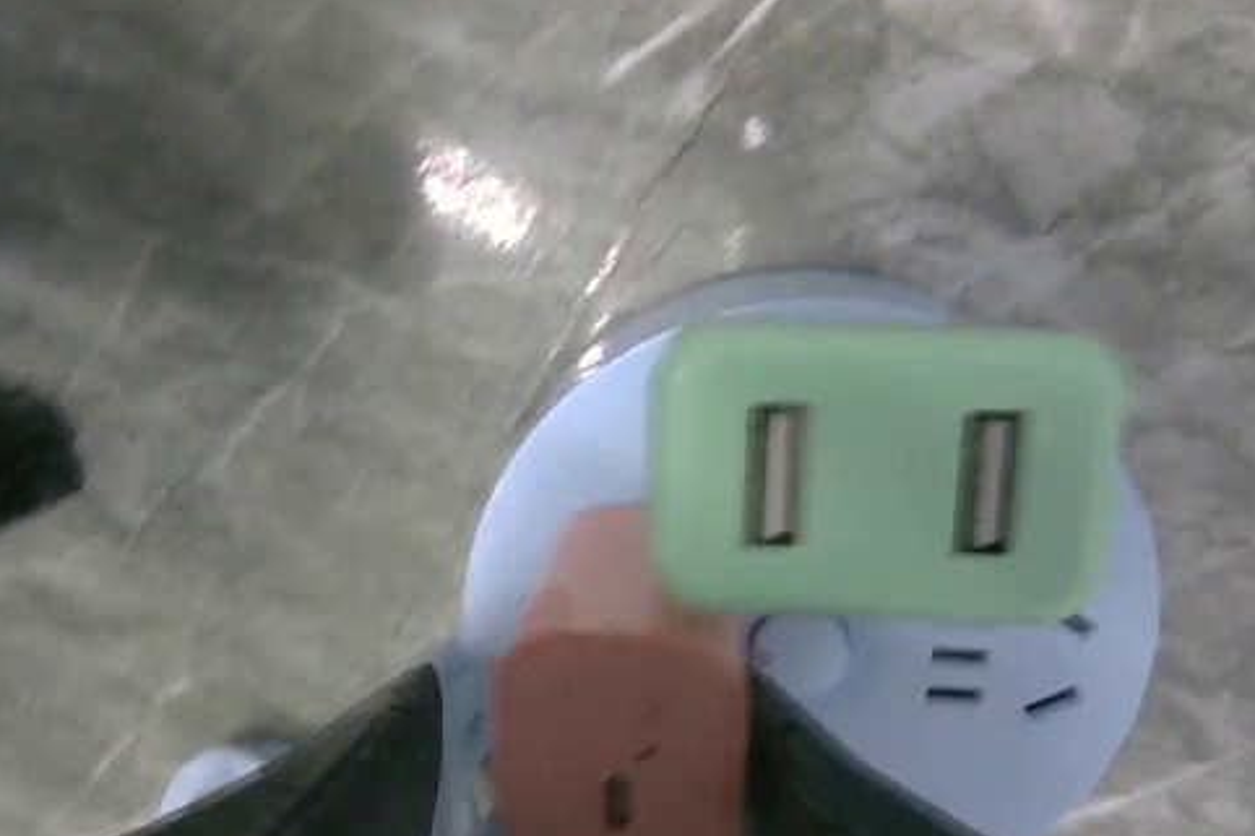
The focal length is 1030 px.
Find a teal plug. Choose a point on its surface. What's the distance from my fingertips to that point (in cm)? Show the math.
Where the fingertips would meet: at (581, 695), depth ≈ 14.9 cm
Teal plug: at (855, 470), depth ≈ 8.2 cm
Forward = object depth − fingertip depth = 8.2 − 14.9 = -6.7 cm
Right of the fingertips ≈ 2.4 cm
Down from the fingertips ≈ -2.6 cm
Straight-line distance = √(forward² + right² + down²) = √((-6.7)² + 2.4² + (-2.6)²) = 7.6 cm
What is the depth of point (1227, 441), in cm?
15.8
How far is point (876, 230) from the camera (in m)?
0.151
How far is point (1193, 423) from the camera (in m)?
0.158
